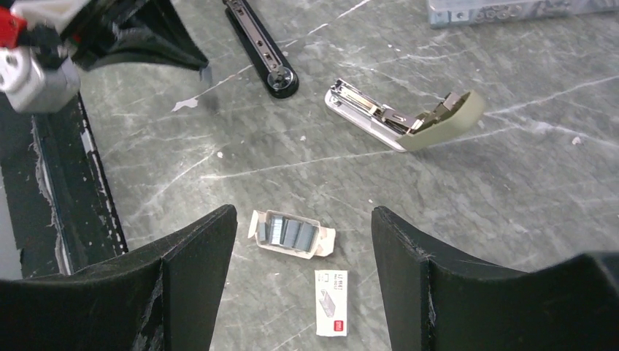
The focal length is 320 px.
[request] i need the depth for the spot at (x=255, y=253)
In m, please. Reply in plain English.
[reply] About 0.318 m from the camera.
[request] From the camera's viewpoint, is the spot at (x=398, y=240) closer in than the spot at (x=141, y=107)?
[reply] yes
[request] Tell me which of the spot at (x=204, y=327) and the spot at (x=137, y=183) sits nearer to the lens. Reply in plain English.
[reply] The spot at (x=204, y=327) is nearer the lens.
[request] Please determine how far apart the spot at (x=94, y=235) and the spot at (x=398, y=240) are. In m, please. Reply in plain English.
[reply] Somewhere around 0.371 m.
[request] Estimate how far from the lens the spot at (x=94, y=235) is. In m, please. Reply in plain English.
[reply] Depth: 0.348 m.
[request] Estimate the true distance between the spot at (x=255, y=253) and the spot at (x=141, y=107). In m, please. Reply in plain English.
[reply] Close to 0.233 m.
[request] Distance from the spot at (x=351, y=293) to the spot at (x=204, y=327) in m? Reply in plain English.
[reply] Approximately 0.207 m.
